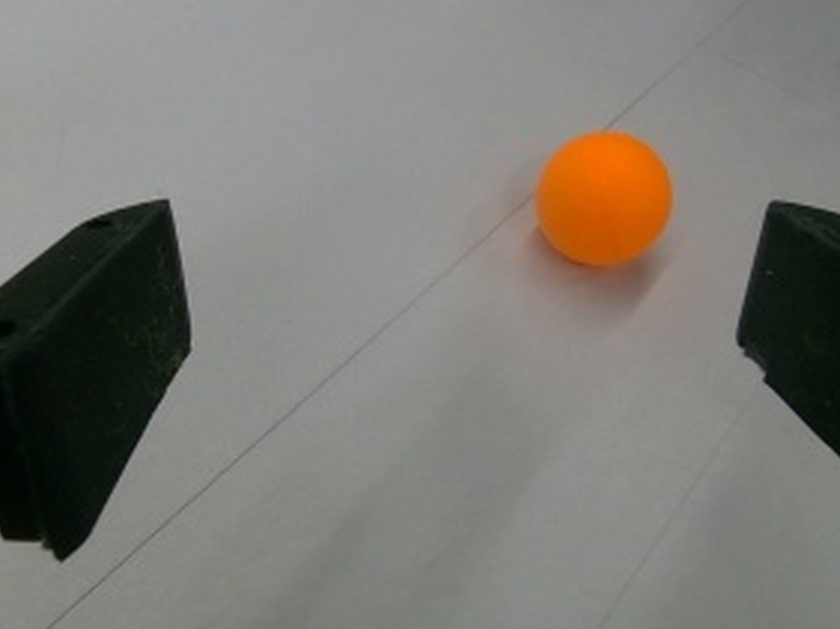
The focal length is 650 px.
The orange ball seen at <606, 189> has a width of 1.5 inches.
The camera sees the orange ball seen at <606, 189> at a depth of 7.1 inches.
